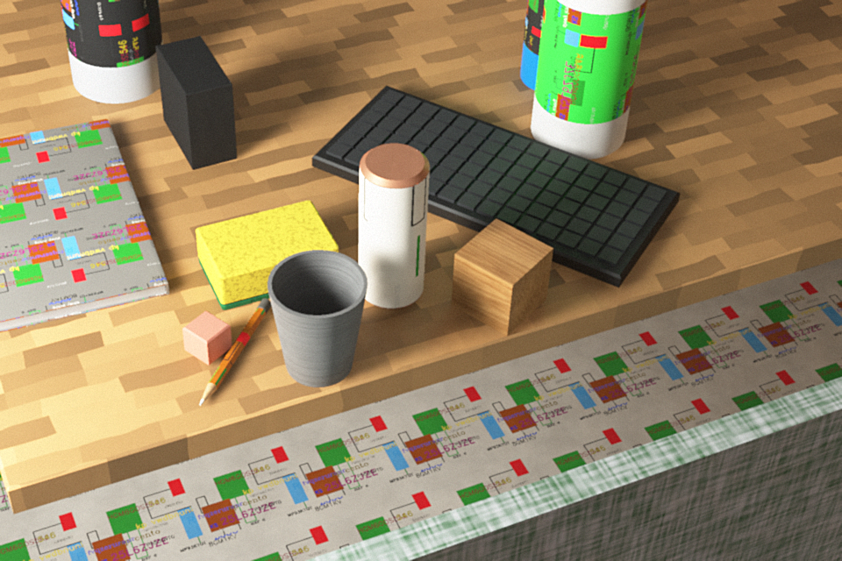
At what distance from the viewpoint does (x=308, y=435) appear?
2299 mm

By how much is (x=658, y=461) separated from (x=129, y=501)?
5.076 feet

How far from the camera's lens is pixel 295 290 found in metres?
1.092

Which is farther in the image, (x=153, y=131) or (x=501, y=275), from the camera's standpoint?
(x=153, y=131)

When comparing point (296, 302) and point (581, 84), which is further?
point (581, 84)

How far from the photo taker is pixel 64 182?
1.243 metres

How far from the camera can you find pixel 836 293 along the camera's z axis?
8.491 ft

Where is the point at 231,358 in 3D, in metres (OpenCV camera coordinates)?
(-0.145, 0.060, 1.103)

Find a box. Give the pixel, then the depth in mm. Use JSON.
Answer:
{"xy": [196, 102], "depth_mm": 1232}

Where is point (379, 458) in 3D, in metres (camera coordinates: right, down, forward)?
(-0.066, 0.281, 2.270)

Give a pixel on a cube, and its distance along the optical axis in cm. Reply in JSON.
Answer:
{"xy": [207, 337], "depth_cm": 109.3}

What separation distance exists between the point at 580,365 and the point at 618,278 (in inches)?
49.88

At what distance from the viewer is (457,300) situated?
1.157 meters

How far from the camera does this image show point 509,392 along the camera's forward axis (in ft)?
7.817

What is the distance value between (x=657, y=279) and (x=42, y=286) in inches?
19.79

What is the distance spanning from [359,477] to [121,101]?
40.49 inches

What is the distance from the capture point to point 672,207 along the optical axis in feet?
4.113

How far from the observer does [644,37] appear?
4.797 feet

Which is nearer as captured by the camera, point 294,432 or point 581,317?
point 581,317
